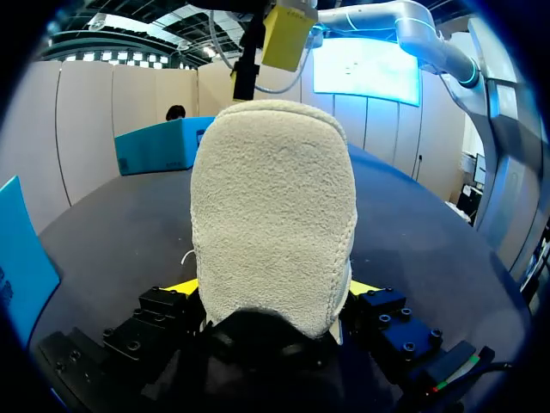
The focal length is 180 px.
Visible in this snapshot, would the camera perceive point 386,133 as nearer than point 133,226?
No

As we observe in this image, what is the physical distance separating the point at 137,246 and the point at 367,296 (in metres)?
0.23

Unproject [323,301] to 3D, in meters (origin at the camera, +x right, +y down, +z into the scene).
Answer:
(0.018, 0.033, 0.059)

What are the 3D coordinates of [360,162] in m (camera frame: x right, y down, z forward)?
(0.281, -0.156, 0.526)

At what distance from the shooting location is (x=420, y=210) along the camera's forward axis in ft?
0.81

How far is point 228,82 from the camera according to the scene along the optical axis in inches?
82.04

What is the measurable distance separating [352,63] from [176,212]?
1.89m

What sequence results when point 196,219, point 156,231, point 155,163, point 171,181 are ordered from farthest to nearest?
1. point 155,163
2. point 171,181
3. point 156,231
4. point 196,219

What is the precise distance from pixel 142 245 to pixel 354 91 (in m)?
1.88

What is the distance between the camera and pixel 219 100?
2.26m

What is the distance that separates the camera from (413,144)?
1.70m

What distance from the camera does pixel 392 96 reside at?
44.23 inches

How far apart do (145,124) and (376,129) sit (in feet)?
9.51

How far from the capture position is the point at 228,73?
2016mm

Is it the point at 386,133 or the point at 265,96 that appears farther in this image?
the point at 265,96

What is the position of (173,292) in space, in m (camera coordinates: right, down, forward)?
(-0.047, 0.038, 0.070)

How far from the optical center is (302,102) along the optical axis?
191.6cm

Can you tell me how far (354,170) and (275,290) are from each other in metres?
0.45

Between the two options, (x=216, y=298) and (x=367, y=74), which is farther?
(x=367, y=74)

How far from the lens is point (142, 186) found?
35.1 cm

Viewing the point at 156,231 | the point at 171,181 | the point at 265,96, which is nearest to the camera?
the point at 156,231

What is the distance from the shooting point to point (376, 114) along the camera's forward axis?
164.0cm

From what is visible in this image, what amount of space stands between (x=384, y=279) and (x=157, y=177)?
504 mm
